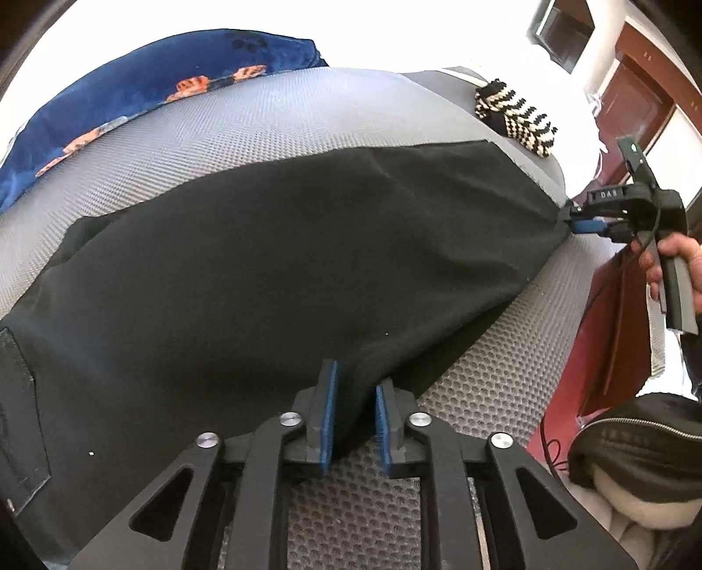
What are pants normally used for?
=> They are worn to cover the legs and lower body.
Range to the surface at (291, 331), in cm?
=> 13.4 cm
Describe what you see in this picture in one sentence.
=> A pair of black pants lies spread on a grey textured surface, with my gripper's jaws at the near edge and a hand holding another gripper at the far right end of the fabric.
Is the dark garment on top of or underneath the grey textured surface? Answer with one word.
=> On
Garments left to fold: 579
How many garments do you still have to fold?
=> 579 garments
